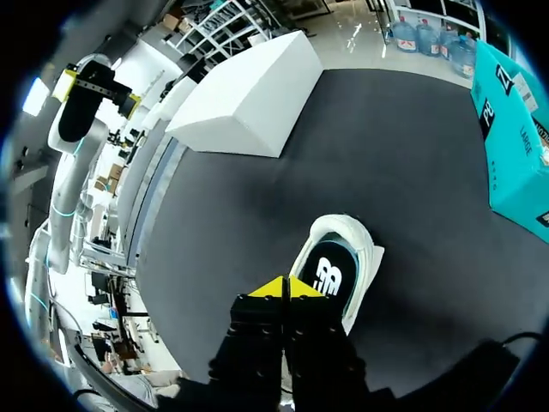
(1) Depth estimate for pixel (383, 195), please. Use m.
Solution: about 0.23 m
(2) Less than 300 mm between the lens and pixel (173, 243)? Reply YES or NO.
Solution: NO
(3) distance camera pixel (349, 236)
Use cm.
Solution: about 14 cm
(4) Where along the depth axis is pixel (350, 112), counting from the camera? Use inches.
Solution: about 12 in
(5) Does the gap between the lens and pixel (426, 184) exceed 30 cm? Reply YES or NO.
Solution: NO
